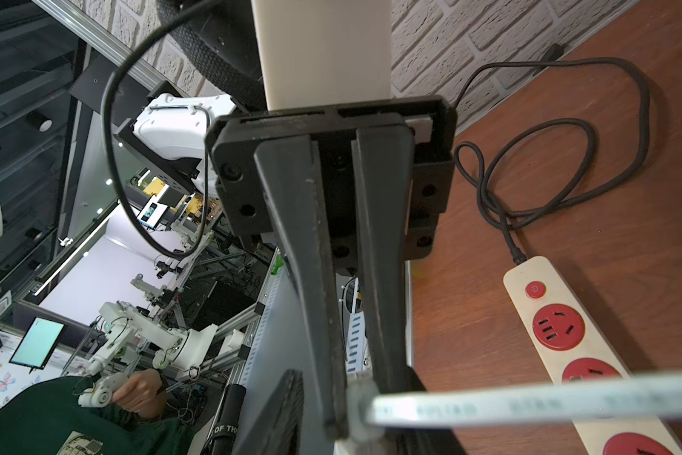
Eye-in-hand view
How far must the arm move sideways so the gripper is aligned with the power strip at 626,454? 16.8 cm to the right, more or less.
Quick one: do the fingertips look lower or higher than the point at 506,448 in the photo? The fingertips are higher in the photo.
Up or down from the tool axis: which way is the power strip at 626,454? Go down.
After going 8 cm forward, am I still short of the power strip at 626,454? no
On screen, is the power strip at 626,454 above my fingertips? No.
